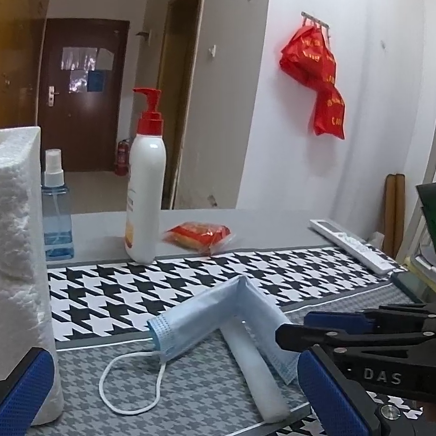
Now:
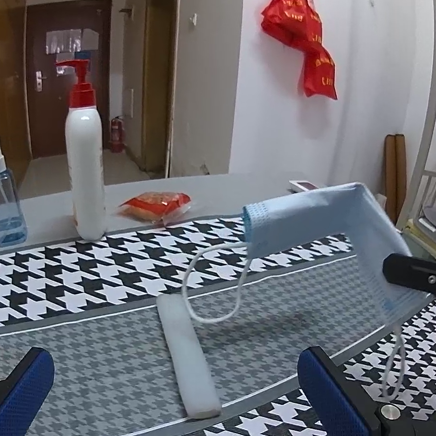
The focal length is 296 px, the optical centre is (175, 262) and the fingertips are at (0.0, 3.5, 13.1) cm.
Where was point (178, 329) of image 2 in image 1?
[243, 348]
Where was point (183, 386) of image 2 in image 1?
[256, 396]
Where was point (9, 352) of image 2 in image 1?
[80, 366]
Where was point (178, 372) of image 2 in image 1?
[250, 384]
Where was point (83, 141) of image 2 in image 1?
[150, 168]
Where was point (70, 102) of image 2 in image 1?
[138, 127]
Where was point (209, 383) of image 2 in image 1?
[276, 393]
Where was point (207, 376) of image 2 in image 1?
[274, 387]
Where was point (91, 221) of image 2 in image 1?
[147, 245]
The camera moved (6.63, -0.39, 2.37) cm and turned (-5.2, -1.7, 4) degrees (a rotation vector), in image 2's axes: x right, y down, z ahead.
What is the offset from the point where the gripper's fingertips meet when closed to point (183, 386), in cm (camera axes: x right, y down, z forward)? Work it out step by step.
In image 1: (256, 396)
Lens distortion: too large to triangulate
Depth by eye ~ 17.4 cm
Right of the camera ~ 0.5 cm
Down from the camera ~ 7.8 cm
Offset = (right, down, depth) - fingertips = (0.5, 7.8, 17.4) - (0.0, 3.5, 13.1) = (0.5, 4.3, 4.3) cm
Would closing now pinch that exact spot? no
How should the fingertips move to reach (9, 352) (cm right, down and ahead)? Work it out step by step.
In image 1: (80, 366)
Lens distortion: too large to triangulate
Depth by eye ~ 19.3 cm
Right of the camera ~ -12.7 cm
Down from the camera ~ 6.9 cm
Offset = (right, down, depth) - fingertips = (-12.7, 6.9, 19.3) - (0.0, 3.5, 13.1) = (-12.7, 3.4, 6.2) cm
Would closing now pinch that exact spot? no
